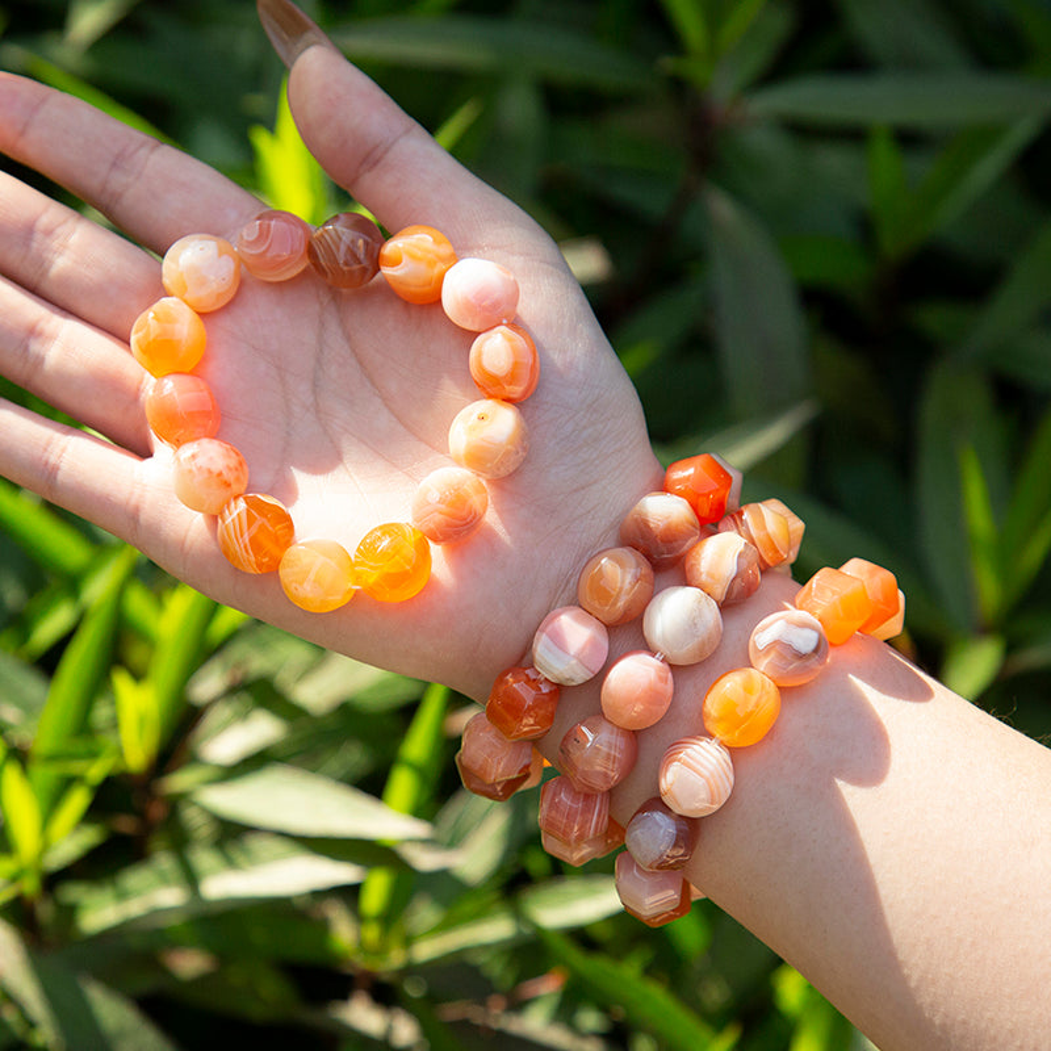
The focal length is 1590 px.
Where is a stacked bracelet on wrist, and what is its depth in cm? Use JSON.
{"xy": [647, 674], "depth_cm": 26.5}
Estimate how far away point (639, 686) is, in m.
0.264
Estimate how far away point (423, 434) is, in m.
0.295
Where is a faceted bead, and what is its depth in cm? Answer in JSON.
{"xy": [682, 624], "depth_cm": 26.7}
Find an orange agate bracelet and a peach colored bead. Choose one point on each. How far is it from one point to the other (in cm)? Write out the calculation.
Orange agate bracelet: at (225, 467), depth ≈ 27.5 cm
Peach colored bead: at (489, 438), depth ≈ 27.6 cm
Difference across the image ≈ 4.6 cm
Depth difference = 27.6 − 27.5 = 0.1 cm
Distance = √(difference across the image² + depth difference²) = √(4.6² + 0.1²) = 4.6 cm
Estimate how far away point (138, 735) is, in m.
0.304
